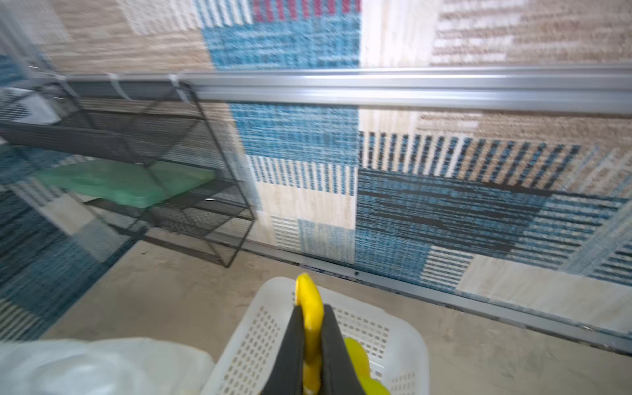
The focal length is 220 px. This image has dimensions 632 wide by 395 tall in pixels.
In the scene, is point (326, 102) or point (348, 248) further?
point (348, 248)

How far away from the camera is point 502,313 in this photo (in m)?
0.429

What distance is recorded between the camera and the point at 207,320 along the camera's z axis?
0.467 metres

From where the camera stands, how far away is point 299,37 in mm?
267

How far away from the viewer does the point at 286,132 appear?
1.210ft

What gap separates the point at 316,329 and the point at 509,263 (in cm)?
46.1

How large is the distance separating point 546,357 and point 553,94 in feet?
1.316

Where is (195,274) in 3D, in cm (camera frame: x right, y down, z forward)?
(-28.9, 18.2, 55.0)

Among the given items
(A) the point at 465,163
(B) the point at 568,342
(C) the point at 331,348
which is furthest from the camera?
(B) the point at 568,342

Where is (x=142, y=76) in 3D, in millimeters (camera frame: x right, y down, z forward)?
(-263, -172, 343)

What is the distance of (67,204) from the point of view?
53.0 cm

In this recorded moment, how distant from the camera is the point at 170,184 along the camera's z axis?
0.365 meters

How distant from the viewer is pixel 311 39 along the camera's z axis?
0.868 ft

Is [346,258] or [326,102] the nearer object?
[326,102]

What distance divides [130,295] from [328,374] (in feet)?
2.154

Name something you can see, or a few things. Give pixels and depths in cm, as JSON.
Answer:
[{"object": "white perforated basket", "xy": [393, 341], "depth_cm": 35.8}]

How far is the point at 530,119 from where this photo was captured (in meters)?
0.253

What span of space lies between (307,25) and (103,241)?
0.734m
